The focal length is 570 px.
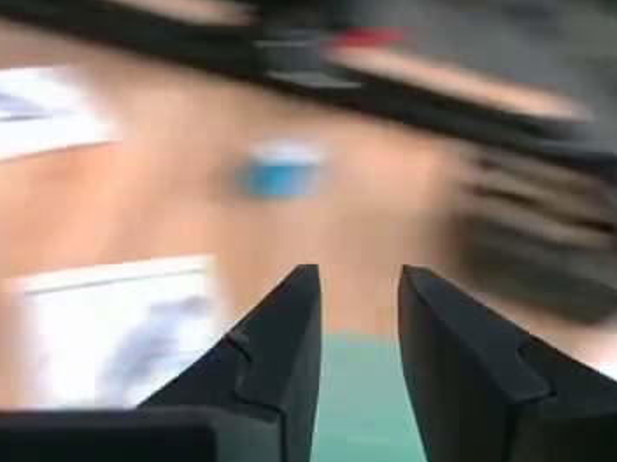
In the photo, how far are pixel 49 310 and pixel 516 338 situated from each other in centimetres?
26.7

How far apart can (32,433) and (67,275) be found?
0.29m

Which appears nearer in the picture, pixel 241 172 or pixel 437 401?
pixel 437 401

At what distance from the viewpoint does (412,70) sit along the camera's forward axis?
2.153ft

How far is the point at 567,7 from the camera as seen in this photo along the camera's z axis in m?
3.70

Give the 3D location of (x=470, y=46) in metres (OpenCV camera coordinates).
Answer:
(0.907, -1.036, 3.141)

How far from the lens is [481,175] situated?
0.47 meters

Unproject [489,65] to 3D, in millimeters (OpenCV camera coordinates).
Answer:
(975, -892, 3024)

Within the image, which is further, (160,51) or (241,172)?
(160,51)

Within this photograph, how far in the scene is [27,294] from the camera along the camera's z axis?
29.4 centimetres

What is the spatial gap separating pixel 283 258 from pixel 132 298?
102 millimetres

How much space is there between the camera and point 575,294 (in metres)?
0.38

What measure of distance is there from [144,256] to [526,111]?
0.49 m

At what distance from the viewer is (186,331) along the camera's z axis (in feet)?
0.97

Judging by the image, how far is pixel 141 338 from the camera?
28.4cm

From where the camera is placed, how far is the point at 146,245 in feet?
1.13

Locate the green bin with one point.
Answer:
(361, 394)

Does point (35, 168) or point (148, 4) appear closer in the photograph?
point (35, 168)
